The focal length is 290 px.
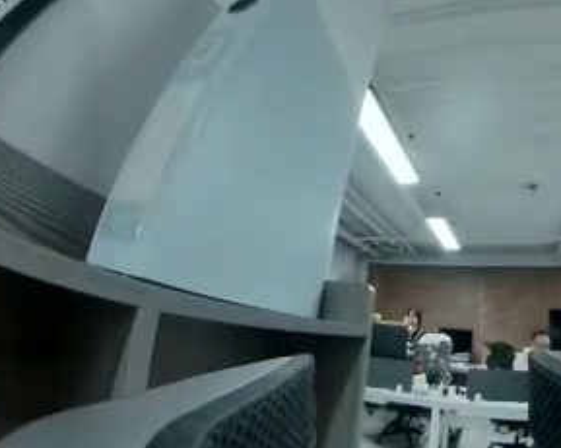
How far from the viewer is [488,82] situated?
148.8 cm

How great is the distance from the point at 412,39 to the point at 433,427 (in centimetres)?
277.7

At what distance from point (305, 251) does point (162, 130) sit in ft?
0.631

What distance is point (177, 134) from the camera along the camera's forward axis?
0.198 m

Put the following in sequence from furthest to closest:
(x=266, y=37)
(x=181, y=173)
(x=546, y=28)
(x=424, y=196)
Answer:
1. (x=424, y=196)
2. (x=546, y=28)
3. (x=266, y=37)
4. (x=181, y=173)

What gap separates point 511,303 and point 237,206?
15.292 feet

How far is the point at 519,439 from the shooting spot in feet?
6.434

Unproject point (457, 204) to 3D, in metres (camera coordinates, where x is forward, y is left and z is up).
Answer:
(3.140, -2.119, 0.239)

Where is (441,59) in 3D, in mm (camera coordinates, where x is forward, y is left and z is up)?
(1509, -932, 1080)

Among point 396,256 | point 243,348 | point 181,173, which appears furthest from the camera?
point 396,256

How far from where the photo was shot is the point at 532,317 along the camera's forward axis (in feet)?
10.069

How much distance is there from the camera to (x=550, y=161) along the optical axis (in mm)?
1847

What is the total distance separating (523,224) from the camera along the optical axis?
120.45 inches

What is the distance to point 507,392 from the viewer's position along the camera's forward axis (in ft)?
4.826

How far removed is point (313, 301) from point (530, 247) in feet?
15.178

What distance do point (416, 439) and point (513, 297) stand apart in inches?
97.44

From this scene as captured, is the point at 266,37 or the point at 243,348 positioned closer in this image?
the point at 266,37

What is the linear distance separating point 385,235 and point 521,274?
87.29 inches

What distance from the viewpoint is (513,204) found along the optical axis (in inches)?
106.92

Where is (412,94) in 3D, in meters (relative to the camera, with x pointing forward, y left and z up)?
(1.887, -0.897, 0.976)

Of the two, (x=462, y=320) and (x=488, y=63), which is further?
(x=462, y=320)

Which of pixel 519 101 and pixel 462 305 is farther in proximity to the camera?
pixel 462 305

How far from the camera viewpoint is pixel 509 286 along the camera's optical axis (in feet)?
11.080
